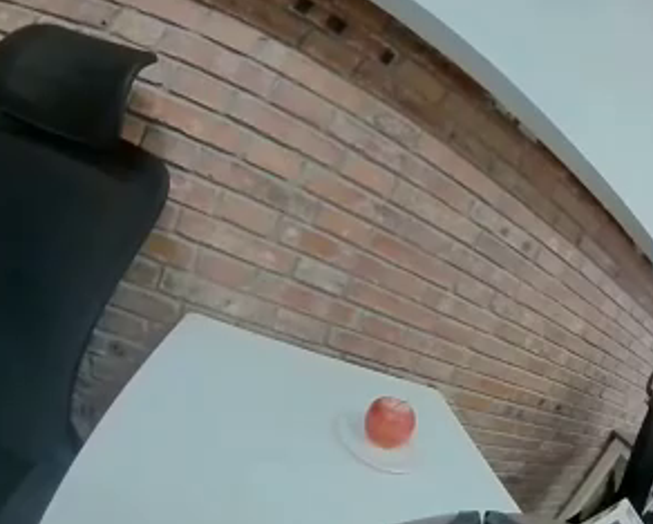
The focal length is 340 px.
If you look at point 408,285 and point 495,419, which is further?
point 495,419

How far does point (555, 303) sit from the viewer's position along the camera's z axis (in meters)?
0.84

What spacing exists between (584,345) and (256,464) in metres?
1.09

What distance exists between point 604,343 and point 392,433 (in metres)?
0.99

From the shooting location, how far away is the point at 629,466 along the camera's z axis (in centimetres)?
61.7

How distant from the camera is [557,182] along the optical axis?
2.526 feet

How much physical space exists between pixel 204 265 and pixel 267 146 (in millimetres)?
263

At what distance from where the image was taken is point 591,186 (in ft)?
2.31

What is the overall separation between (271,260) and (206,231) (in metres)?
0.14

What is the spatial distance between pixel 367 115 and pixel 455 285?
0.44 meters

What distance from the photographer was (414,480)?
431 millimetres

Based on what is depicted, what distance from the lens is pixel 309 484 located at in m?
0.38

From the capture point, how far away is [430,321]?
2.676ft

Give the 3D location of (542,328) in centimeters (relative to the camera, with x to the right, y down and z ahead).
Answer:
(63.4, 18.2, 85.9)

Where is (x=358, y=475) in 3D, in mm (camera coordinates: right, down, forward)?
(25, 289, 417)

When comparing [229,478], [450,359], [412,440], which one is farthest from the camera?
[450,359]

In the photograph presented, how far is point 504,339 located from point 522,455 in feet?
1.79

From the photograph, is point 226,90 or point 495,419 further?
point 495,419

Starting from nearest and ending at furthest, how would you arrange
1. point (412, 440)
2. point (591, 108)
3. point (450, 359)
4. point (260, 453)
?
1. point (260, 453)
2. point (412, 440)
3. point (591, 108)
4. point (450, 359)

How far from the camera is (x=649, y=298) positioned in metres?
0.88

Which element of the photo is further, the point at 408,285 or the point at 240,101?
the point at 408,285

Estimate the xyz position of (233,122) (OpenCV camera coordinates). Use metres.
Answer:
(-0.189, -0.270, 0.709)

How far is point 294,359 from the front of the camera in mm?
708
